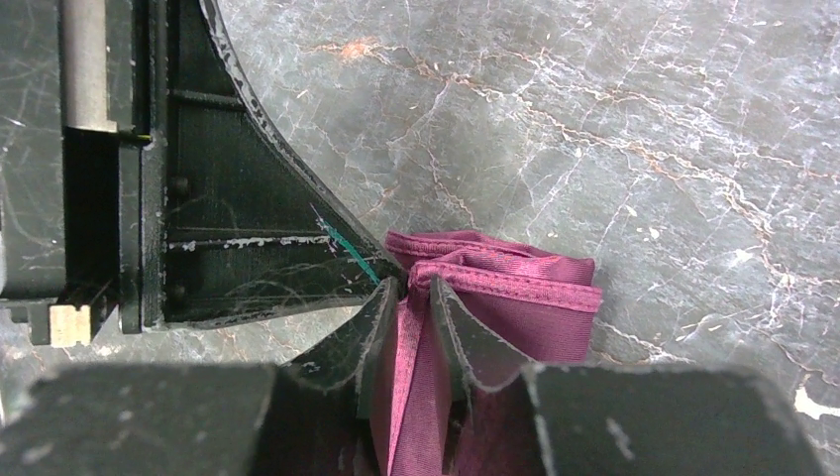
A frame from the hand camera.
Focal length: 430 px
what sideways move puts the gripper in line with the cloth seen at (523, 288)?

right 37 mm

From the camera, how far is the cloth seen at (523, 288)?

145 mm

